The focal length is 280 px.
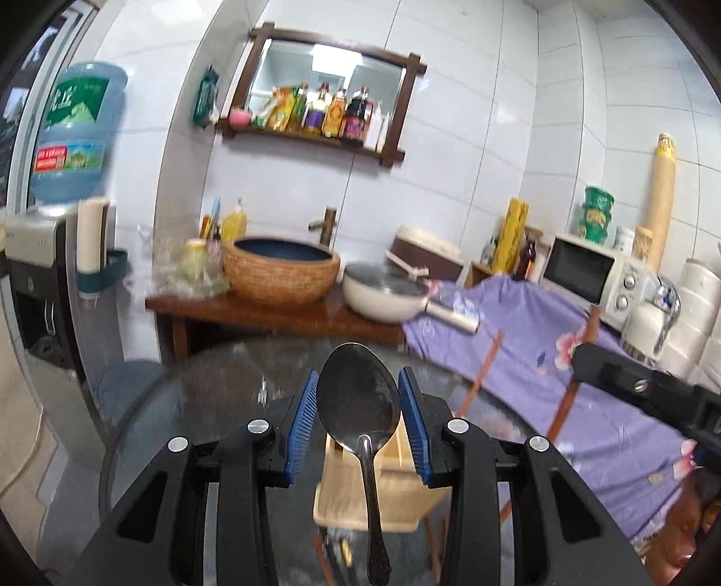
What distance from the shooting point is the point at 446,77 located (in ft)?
3.020

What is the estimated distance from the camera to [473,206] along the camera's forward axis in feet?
3.945

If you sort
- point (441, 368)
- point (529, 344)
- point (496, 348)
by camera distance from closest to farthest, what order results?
point (496, 348)
point (441, 368)
point (529, 344)

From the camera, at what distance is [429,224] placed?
119.8 cm

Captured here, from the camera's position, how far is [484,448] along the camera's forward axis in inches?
2.56

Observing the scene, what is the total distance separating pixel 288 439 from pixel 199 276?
0.794 m

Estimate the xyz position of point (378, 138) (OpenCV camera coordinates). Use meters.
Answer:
(0.072, -0.640, 0.939)

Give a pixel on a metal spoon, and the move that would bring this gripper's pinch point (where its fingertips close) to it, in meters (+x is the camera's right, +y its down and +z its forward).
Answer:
(358,406), offset (0.000, 0.012, -0.012)

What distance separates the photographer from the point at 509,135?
1.077m

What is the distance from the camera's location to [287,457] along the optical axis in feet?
0.226

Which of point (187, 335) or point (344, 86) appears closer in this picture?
point (187, 335)

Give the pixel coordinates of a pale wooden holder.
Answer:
[361,496]

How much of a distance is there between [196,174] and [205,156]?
0.093 m

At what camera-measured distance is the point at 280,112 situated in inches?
32.14

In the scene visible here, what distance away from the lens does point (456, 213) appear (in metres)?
1.202

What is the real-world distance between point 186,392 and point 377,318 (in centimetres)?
57.7

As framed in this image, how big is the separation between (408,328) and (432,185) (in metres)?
0.686

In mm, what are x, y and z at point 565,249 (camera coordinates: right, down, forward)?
(809, -210, 851)

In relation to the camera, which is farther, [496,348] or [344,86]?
[344,86]
